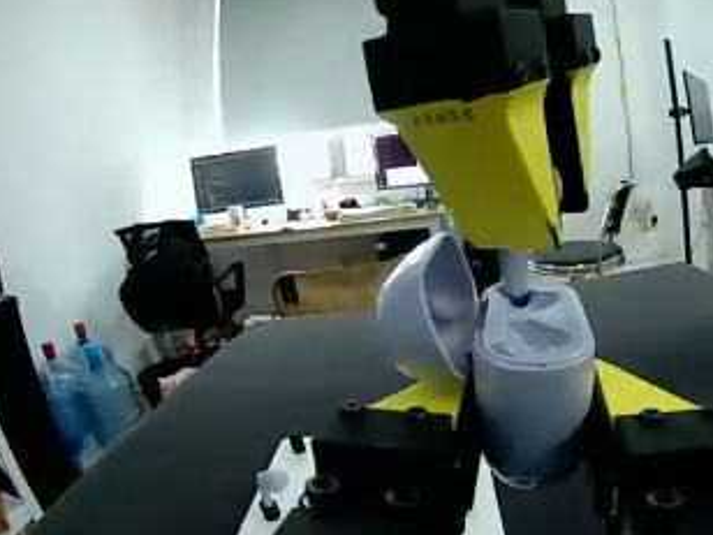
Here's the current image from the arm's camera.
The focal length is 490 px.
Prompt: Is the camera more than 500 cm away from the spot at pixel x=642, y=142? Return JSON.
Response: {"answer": false}

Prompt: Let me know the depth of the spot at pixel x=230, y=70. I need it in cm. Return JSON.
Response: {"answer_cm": 293.5}

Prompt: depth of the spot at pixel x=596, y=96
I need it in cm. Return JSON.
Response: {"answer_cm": 250.3}

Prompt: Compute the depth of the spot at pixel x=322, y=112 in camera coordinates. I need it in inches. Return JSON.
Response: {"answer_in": 112.5}

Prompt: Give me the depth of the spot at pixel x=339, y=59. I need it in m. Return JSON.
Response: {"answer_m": 2.772}

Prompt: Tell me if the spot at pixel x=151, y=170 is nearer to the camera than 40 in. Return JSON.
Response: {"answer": false}

